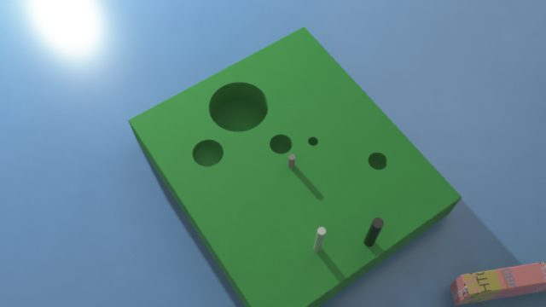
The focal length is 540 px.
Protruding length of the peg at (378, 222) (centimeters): 4.1
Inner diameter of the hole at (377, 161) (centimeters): 1.6
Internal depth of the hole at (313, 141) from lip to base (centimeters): 0.7
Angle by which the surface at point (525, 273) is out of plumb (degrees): 90
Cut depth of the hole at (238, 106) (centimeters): 2.8
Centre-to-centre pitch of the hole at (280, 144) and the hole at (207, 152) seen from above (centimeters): 6.2
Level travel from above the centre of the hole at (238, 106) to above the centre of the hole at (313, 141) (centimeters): 7.3
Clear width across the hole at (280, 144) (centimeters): 1.9
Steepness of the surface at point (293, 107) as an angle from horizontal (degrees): 0
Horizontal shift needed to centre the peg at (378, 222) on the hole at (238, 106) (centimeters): 16.3
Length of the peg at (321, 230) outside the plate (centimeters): 3.8
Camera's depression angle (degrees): 62
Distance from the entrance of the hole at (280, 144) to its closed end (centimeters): 1.2
